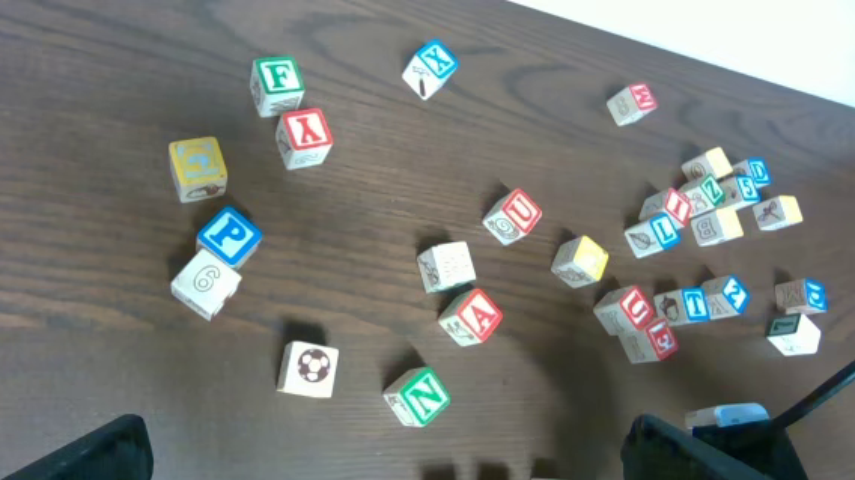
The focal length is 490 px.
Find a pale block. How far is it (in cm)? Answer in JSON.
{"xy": [310, 360], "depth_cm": 30.5}
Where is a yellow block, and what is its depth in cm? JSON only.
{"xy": [196, 160], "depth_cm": 31.1}
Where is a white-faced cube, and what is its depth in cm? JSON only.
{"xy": [206, 280], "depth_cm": 29.4}
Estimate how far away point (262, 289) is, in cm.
33.6
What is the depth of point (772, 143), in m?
0.617
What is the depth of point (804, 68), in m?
0.636
